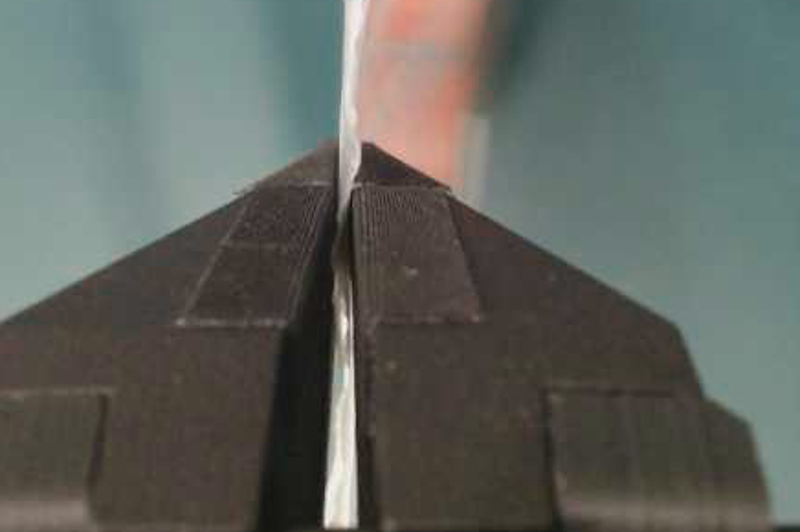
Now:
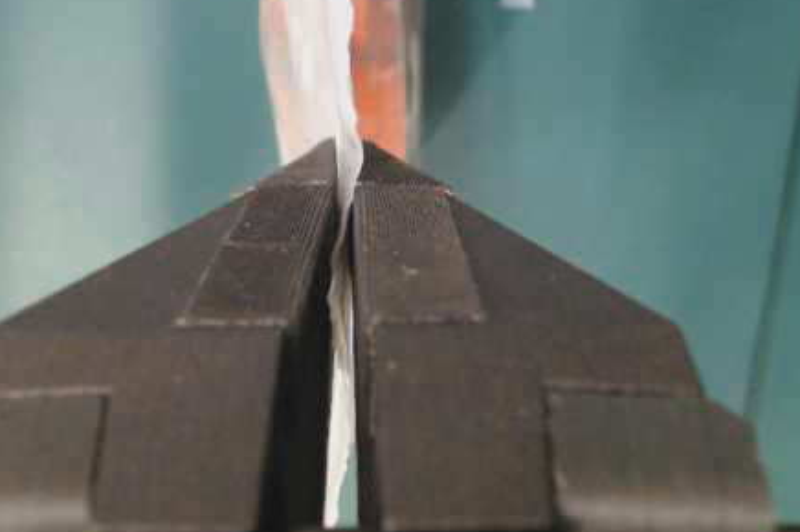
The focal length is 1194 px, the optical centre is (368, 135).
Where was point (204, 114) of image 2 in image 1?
[313, 38]
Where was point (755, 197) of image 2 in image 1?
out of view
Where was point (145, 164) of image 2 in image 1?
[271, 98]
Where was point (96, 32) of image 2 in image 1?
out of view
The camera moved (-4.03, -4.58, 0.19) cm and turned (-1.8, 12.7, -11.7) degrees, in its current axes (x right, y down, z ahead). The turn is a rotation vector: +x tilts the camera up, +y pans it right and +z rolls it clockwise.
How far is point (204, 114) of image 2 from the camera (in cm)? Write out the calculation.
Same point in image 1: (313, 38)
Lens distortion: small
With the camera's turn undone = (313, 38) rotated by (1.8, -12.7, 11.7) degrees = (68, -41)
Shift in y = -41 − 114 = -155 px
Pixels from centre = -41 − 135 = -176 px
Depth = (focal length × move down − pixels from centre × move ahead) / shift = (1194 × (-4.58) − (-176) × 0.19) / (-155) = (-5468.52 − (-33.44)) / (-155) = -5435.08 / (-155) = 35.1 cm
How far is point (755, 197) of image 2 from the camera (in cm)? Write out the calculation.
Same point in image 1: out of view, so can't triangulate
Estimated depth ≈ 35.9 cm
